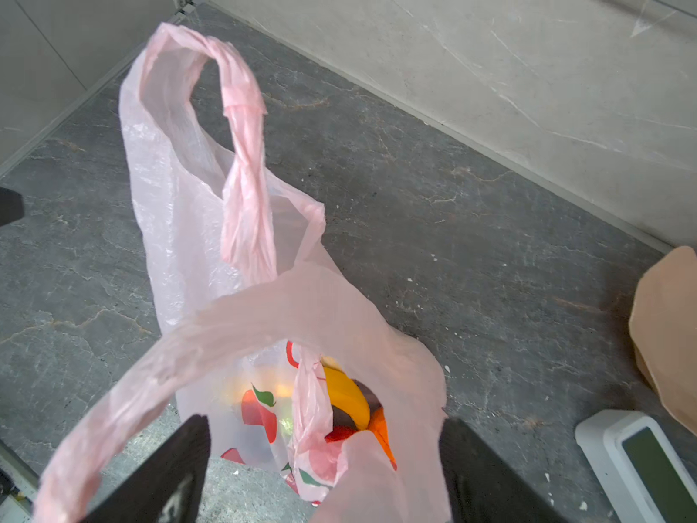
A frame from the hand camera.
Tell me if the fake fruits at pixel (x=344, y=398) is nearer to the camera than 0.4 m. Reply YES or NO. YES
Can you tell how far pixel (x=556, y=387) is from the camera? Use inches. approx. 17 in
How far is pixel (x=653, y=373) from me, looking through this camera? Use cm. approx. 37 cm
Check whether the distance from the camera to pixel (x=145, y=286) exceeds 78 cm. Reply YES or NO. NO
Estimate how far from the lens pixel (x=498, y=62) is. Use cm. approx. 44 cm
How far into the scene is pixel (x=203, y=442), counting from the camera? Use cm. approx. 8 cm
